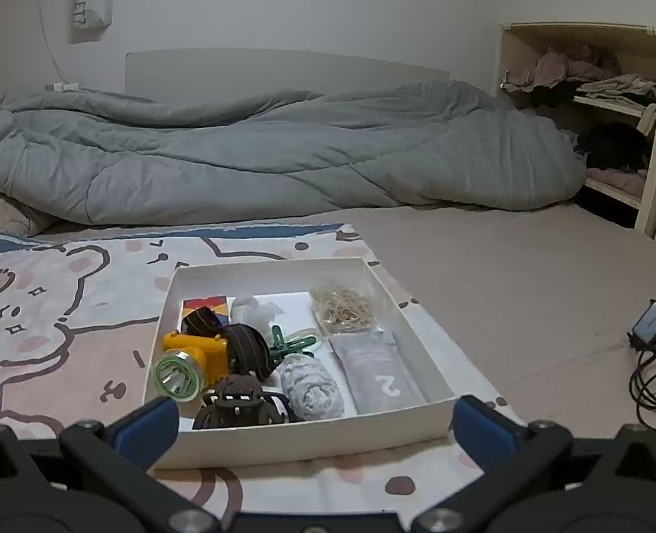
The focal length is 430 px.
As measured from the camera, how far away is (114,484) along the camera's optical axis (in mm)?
59

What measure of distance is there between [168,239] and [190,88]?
0.798 m

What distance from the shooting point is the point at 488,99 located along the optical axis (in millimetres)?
1365

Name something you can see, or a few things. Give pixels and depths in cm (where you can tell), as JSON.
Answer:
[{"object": "rumpled grey duvet", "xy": [254, 155], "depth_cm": 95.6}, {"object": "grey knitted roll", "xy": [311, 392], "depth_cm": 35.7}, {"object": "green clip", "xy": [294, 347]}, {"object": "coloured card", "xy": [203, 306]}, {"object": "shallow white box", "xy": [311, 444], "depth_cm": 32.3}, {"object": "yellow headlamp", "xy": [191, 358], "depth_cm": 36.8}]

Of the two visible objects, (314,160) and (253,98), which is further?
(253,98)

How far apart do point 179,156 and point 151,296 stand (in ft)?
1.559

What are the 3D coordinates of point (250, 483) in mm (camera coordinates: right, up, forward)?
(-62, -174, 307)

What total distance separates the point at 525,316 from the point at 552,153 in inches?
30.67

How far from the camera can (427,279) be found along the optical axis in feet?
2.296

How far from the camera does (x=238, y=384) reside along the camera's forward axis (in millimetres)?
354

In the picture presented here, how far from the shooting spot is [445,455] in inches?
13.15

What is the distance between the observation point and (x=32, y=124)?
0.854m

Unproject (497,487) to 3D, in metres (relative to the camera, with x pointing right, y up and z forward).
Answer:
(0.029, -0.037, 0.061)

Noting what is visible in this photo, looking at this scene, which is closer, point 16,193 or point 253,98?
point 16,193

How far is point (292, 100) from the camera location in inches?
49.58

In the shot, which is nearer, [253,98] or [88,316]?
[88,316]

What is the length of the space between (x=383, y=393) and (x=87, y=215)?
76.6 centimetres

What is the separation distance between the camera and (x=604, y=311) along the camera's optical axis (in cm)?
61.6
